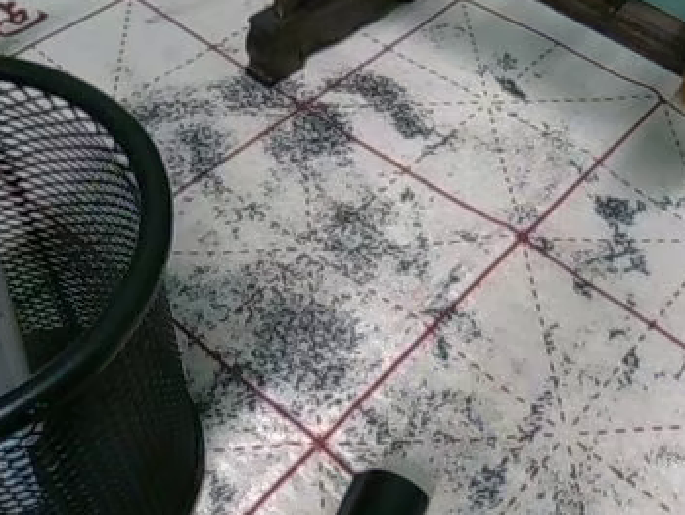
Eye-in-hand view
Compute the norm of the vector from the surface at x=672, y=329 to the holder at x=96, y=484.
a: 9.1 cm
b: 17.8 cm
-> b
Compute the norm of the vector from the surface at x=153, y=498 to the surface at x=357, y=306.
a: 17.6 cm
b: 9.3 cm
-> b
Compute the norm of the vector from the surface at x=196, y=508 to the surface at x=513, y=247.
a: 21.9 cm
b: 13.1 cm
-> b
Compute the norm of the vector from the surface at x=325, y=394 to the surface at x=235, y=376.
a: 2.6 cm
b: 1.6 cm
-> a
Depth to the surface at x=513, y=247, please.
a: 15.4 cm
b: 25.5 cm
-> b
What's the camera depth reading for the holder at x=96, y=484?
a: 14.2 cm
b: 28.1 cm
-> a
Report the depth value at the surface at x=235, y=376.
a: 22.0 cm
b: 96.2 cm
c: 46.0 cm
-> a
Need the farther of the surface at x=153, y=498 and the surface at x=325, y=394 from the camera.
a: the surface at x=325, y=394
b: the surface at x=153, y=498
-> a
